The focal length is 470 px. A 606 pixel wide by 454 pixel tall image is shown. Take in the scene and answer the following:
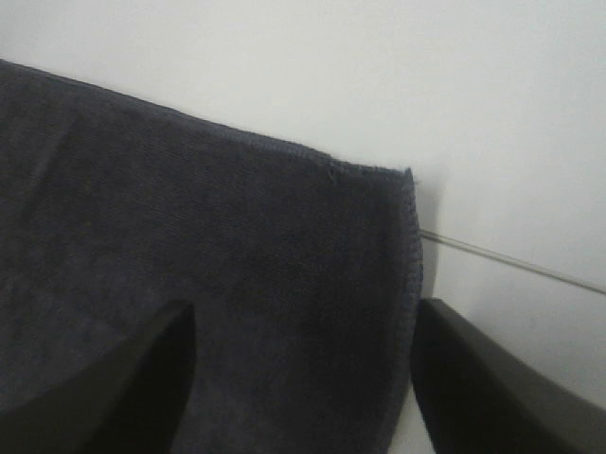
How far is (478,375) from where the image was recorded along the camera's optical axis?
84 mm

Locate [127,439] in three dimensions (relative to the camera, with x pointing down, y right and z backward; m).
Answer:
(0.037, -0.029, -0.078)

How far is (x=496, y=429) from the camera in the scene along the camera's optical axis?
0.251ft

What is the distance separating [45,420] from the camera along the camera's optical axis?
0.067 metres

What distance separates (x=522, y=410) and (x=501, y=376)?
10 mm

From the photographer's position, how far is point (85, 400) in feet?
0.241

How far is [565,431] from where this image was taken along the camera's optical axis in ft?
0.214

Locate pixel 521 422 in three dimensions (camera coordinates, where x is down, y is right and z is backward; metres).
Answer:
(0.031, 0.031, -0.069)

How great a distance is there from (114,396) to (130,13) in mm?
266

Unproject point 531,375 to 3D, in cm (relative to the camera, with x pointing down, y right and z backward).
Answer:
(2.9, 4.0, -8.4)

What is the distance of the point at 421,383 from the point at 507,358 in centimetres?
2.9

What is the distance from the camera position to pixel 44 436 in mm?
63

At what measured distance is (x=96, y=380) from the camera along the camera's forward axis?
0.261ft

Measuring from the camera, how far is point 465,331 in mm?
99

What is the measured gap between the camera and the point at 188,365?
0.373 feet
